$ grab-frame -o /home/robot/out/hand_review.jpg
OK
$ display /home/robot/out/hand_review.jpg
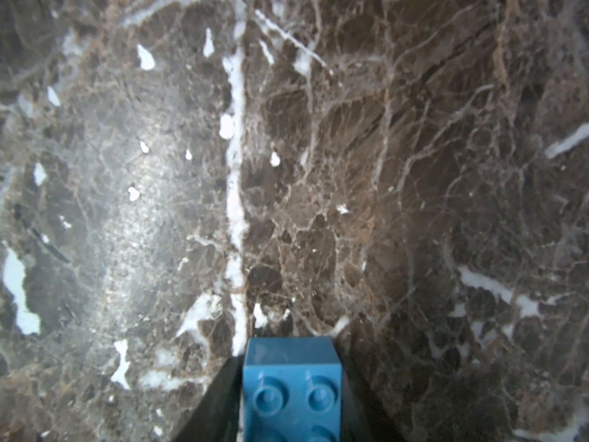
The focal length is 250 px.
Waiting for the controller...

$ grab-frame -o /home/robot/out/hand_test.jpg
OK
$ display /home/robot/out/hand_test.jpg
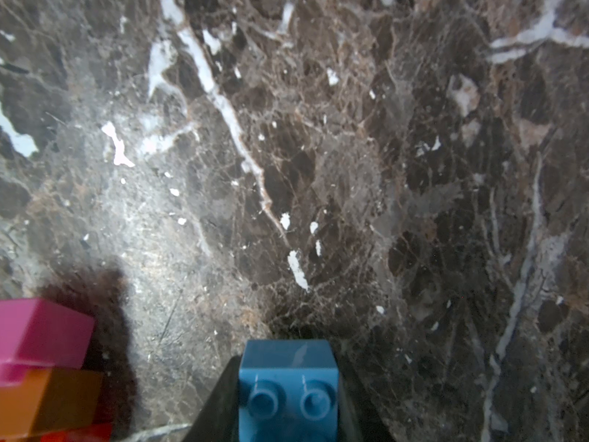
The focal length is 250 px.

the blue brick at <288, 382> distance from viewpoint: 7.7 cm
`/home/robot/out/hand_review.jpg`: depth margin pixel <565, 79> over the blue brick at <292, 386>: 2.6 cm
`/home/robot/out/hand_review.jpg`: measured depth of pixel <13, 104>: 8.4 cm
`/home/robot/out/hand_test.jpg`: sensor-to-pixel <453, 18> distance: 10.9 cm
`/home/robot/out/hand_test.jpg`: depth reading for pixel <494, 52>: 11.3 cm
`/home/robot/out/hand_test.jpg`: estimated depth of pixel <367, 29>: 10.7 cm
